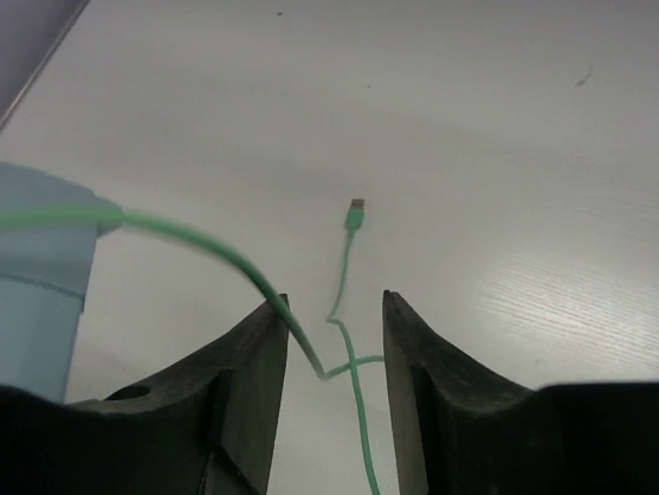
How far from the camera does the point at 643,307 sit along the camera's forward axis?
1.140ft

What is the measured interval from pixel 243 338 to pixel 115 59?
614 millimetres

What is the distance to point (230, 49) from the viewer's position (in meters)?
0.555

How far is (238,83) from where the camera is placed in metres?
0.532

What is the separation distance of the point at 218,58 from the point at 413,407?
22.08 inches

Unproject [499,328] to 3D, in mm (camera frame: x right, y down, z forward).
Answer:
(138, 65, 371)

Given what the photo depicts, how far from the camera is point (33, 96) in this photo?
2.024ft

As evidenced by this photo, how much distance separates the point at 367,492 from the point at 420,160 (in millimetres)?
288

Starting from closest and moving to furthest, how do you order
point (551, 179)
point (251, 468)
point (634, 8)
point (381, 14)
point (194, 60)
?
1. point (251, 468)
2. point (551, 179)
3. point (634, 8)
4. point (381, 14)
5. point (194, 60)

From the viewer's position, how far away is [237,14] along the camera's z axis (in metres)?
0.571

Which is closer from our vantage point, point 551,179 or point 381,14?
point 551,179

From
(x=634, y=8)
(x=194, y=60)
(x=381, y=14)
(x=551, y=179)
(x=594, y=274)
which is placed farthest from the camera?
(x=194, y=60)

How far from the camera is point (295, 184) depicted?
1.535 ft

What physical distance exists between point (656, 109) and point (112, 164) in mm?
555

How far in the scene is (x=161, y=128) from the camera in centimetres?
54.0

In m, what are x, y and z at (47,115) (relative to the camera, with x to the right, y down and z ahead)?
(-0.353, -0.166, 0.597)

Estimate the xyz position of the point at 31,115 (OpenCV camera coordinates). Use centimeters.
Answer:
(-37.9, -16.8, 60.5)

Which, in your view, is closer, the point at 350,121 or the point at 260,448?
the point at 260,448

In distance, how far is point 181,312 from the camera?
0.454 metres

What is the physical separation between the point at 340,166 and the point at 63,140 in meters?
0.355

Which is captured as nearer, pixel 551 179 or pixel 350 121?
pixel 551 179

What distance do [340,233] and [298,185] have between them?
70mm

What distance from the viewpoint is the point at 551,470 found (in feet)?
0.102
